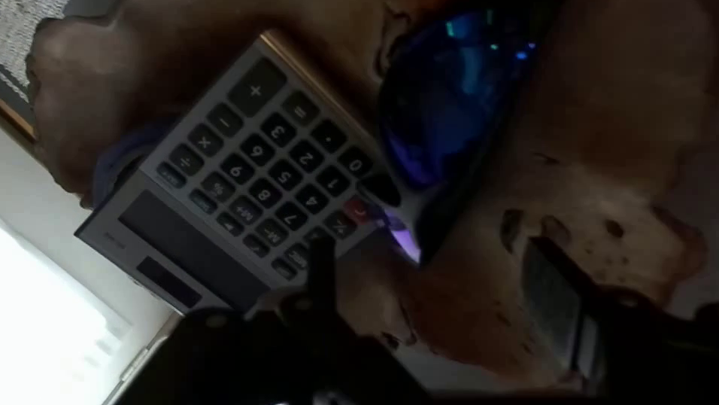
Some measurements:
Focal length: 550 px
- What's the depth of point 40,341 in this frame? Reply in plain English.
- The depth of point 40,341 is 149.6 centimeters.
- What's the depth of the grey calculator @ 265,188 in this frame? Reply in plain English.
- The depth of the grey calculator @ 265,188 is 25.6 centimeters.
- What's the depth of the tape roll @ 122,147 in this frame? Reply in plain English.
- The depth of the tape roll @ 122,147 is 27.0 centimeters.
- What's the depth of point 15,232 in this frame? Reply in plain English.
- The depth of point 15,232 is 157.2 centimeters.
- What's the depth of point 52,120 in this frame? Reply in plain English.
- The depth of point 52,120 is 28.2 centimeters.
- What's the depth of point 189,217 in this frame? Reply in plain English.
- The depth of point 189,217 is 26.7 centimeters.
